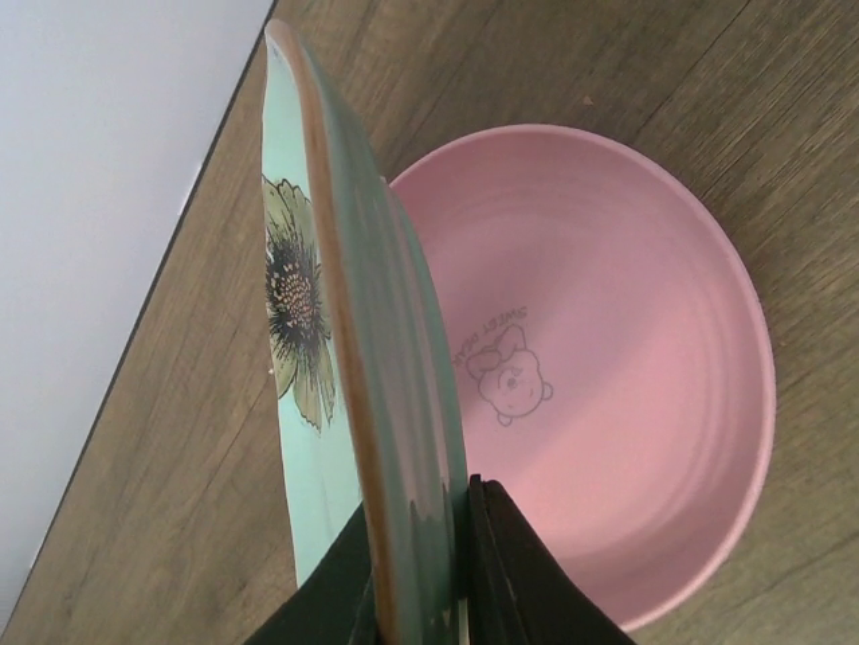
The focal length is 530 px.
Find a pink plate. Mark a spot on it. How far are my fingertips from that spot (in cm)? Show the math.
Where the fingertips would meet: at (435, 511), depth: about 9.5 cm
Pink plate: at (604, 375), depth: about 20.2 cm
Forward = object depth - fingertip depth = 20.2 - 9.5 = 10.7 cm
Right of the fingertips: about 6.7 cm
Down from the fingertips: about -1.4 cm
Total distance = sqrt(forward^2 + right^2 + down^2) = sqrt(10.7^2 + 6.7^2 + (-1.4)^2) = 12.7 cm
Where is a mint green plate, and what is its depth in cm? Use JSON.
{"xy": [361, 336], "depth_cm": 6.7}
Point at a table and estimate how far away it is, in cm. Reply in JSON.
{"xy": [753, 79], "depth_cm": 17.9}
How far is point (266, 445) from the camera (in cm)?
34.2
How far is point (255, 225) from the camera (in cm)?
35.7
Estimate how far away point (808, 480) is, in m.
0.17
